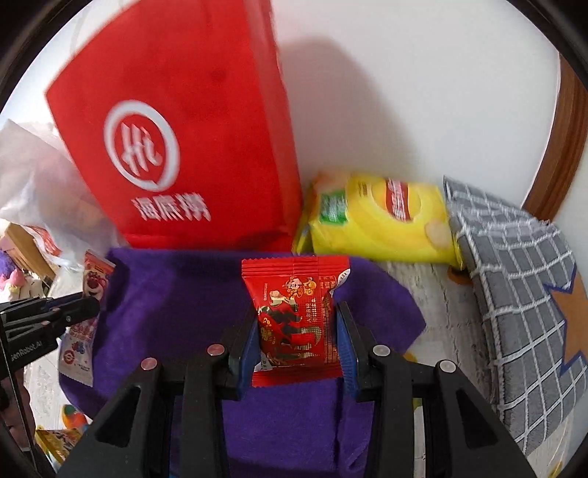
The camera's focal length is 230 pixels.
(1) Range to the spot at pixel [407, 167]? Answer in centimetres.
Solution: Estimated at 26.9 cm.
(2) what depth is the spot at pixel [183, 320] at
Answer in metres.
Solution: About 0.202 m from the camera.
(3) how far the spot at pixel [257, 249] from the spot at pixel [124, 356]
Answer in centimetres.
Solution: Looks like 19.7 cm.
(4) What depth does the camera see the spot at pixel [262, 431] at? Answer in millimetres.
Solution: Roughly 133 mm.
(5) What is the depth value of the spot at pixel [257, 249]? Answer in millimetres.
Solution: Estimated at 211 mm.
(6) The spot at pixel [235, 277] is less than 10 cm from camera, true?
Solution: no
